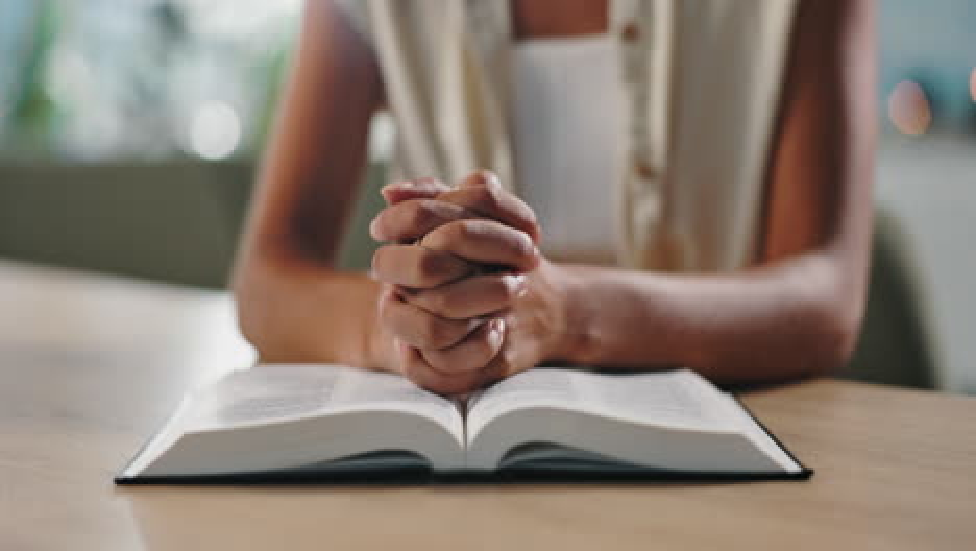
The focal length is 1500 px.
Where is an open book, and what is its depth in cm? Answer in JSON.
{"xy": [455, 428], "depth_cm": 67.4}
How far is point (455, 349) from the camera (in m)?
0.738
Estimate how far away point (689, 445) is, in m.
0.667
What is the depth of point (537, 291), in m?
0.810
